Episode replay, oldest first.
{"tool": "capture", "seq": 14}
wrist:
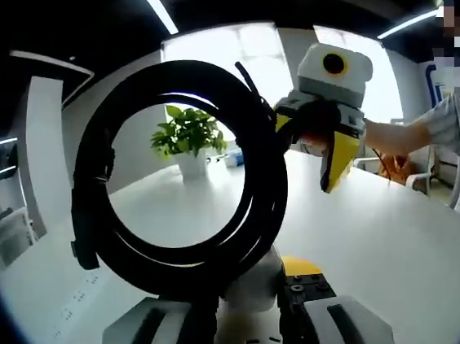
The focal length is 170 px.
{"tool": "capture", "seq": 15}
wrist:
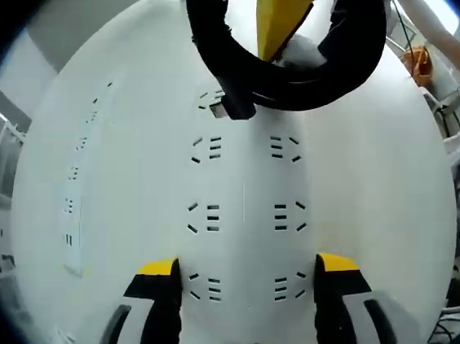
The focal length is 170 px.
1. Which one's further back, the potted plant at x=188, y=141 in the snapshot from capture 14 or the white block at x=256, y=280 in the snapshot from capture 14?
The potted plant is deeper.
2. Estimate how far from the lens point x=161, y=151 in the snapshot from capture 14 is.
It's 84.7 centimetres away.
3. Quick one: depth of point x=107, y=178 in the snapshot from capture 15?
The camera is 14.6 centimetres from point x=107, y=178 in the snapshot from capture 15.
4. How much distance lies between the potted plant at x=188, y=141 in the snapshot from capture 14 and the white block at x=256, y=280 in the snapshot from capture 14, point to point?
Somewhere around 67.7 centimetres.
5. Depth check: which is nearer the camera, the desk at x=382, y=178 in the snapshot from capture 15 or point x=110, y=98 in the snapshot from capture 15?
Pretty sure it's the desk at x=382, y=178 in the snapshot from capture 15.
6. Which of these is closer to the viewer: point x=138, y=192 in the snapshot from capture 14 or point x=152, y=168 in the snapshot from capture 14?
I'd say point x=138, y=192 in the snapshot from capture 14.
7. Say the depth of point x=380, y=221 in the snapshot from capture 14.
Roughly 17.6 centimetres from the viewpoint.
